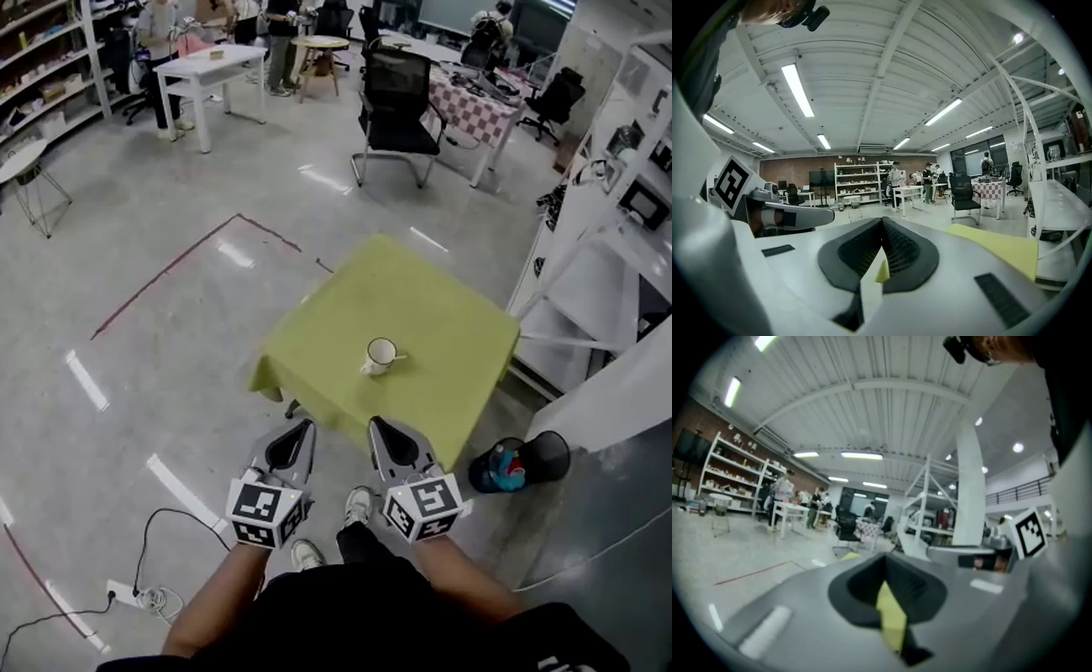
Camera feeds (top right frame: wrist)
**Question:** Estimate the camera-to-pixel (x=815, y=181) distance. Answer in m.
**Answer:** 3.93 metres

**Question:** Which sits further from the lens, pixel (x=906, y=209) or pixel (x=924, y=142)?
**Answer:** pixel (x=924, y=142)

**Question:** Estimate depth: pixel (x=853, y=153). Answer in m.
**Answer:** 4.81 metres

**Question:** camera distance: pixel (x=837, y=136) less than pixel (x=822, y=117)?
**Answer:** no

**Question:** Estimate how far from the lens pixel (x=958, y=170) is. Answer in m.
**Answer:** 4.73 metres

